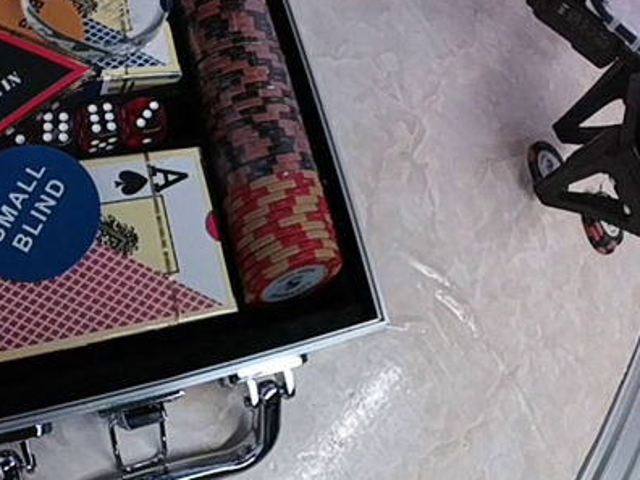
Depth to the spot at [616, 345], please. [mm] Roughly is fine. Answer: ~352 millimeters
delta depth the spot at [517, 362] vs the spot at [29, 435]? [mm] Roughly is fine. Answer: ~148 millimeters
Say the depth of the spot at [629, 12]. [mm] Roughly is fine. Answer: ~238 millimeters
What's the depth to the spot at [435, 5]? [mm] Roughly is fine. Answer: ~353 millimeters
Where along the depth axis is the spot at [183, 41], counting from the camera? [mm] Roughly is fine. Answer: ~228 millimeters
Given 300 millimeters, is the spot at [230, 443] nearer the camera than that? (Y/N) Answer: Y
